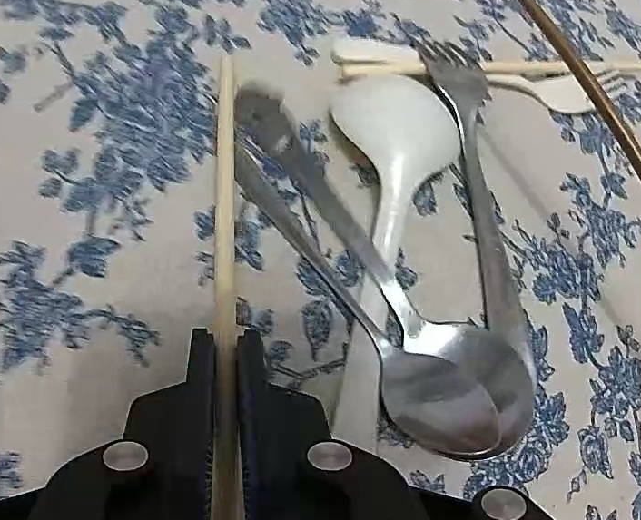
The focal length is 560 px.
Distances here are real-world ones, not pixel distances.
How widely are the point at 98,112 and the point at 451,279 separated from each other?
0.151 metres

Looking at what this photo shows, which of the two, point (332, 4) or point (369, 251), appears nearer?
point (369, 251)

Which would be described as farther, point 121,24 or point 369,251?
point 121,24

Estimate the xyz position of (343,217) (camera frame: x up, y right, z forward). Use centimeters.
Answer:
(1.5, 0.9, 20.4)

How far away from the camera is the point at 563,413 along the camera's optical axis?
0.608ft

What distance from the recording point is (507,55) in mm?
268

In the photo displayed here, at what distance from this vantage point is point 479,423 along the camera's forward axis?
0.577 ft

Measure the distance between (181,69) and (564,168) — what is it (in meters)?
0.178

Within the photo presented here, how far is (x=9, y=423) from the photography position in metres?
0.147

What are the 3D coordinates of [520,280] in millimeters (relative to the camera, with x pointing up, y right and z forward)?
(-9, 78, 207)

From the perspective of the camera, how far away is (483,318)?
0.195m

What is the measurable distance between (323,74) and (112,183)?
0.104m

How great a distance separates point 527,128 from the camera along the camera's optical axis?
24.5 cm

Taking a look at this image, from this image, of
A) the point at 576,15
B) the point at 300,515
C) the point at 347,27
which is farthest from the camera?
the point at 576,15

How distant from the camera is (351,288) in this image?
191mm

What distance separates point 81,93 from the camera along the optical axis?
0.207m

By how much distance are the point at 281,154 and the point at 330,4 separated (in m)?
0.102

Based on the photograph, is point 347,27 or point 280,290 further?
point 347,27

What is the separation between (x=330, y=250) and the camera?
7.74 inches

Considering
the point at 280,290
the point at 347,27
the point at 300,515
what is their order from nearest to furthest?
the point at 300,515 < the point at 280,290 < the point at 347,27

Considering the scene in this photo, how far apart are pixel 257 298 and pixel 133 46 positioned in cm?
12.9

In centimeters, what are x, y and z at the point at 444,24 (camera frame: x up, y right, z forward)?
(12.1, 6.8, 26.9)

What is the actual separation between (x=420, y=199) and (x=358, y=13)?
0.110 meters
